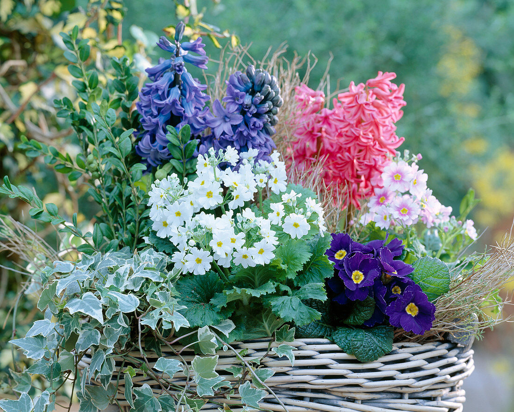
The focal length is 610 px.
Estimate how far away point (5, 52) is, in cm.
70.7
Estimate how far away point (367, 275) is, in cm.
44.2
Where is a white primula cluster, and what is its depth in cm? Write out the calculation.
Location: (226, 215)
Opposite edges: (151, 219), (317, 204)
Apparent size = sqrt((317 - 151)^2 + (219 - 204)^2) = 167 px
True size: about 11.7 cm
Depth = focal length * true size / apparent size = 610 * 11.7 / 167 = 42.7 cm
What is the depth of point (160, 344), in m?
0.424
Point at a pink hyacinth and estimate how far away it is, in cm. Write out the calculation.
Location: (349, 134)
Opposite edges: (323, 179), (389, 73)
Apparent size = sqrt((389 - 323)^2 + (179 - 73)^2) = 125 px
True size: about 11.1 cm
Depth = focal length * true size / apparent size = 610 * 11.1 / 125 = 54.2 cm
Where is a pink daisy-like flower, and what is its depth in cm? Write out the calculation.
Location: (397, 176)
Opposite edges: (389, 189), (407, 163)
Apparent size = sqrt((407 - 389)^2 + (189 - 163)^2) = 32 px
True size: about 2.7 cm
Depth = focal length * true size / apparent size = 610 * 2.7 / 32 = 51.5 cm
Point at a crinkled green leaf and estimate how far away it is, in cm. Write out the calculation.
Location: (365, 341)
Opposite edges: (332, 338), (392, 343)
Apparent size = sqrt((392 - 332)^2 + (343 - 338)^2) = 60 px
True size: about 4.2 cm
Depth = focal length * true size / apparent size = 610 * 4.2 / 60 = 42.7 cm
